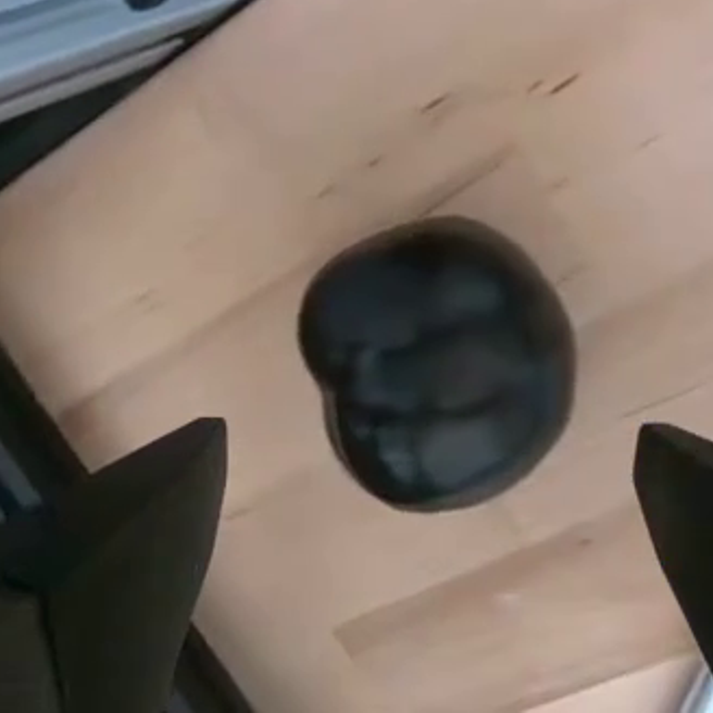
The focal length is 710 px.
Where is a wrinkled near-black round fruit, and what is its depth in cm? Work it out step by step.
Location: (435, 361)
Opposite edges: (400, 227), (486, 498)
Apparent span = √((486 - 400)² + (498 - 227)²) = 284 px
Real span ≈ 5.2 cm
Distance from the camera = focal length · real span / apparent span = 710 · 5.2 / 284 = 13.0 cm
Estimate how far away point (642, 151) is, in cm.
15.2
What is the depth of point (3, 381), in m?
0.19
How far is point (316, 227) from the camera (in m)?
0.17
